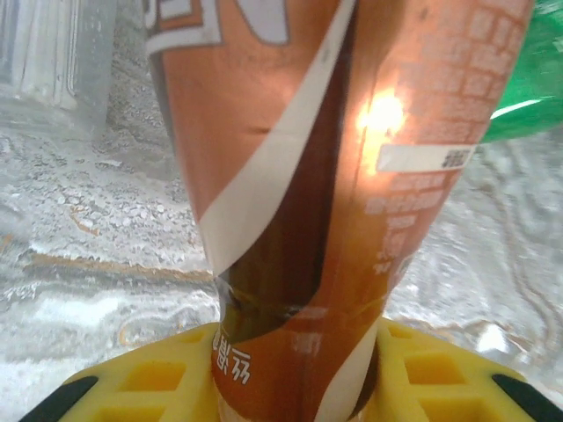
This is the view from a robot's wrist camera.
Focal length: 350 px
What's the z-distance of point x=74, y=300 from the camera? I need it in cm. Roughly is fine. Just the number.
15
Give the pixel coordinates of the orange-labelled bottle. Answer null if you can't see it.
x=299, y=176
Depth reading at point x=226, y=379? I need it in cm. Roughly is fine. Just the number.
7
